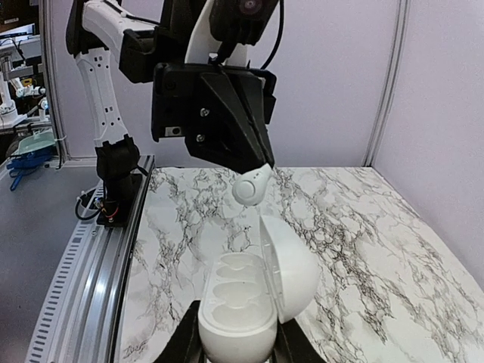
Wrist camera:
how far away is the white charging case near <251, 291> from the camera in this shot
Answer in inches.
3.1in

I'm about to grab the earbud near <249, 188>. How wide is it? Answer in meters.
0.016m

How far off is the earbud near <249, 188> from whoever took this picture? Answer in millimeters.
130mm

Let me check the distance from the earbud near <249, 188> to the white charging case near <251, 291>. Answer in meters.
0.060m

